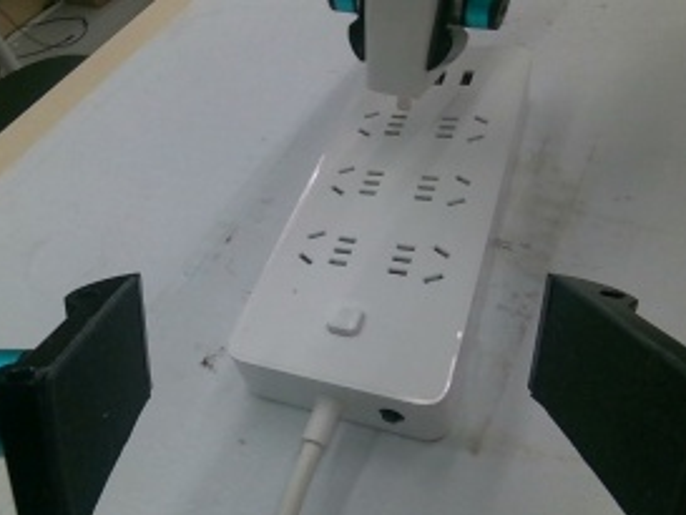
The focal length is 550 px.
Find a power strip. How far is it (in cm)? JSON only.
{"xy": [348, 335], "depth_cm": 20.3}
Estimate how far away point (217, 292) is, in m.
0.272
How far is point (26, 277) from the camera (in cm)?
31.4
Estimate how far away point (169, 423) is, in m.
0.234
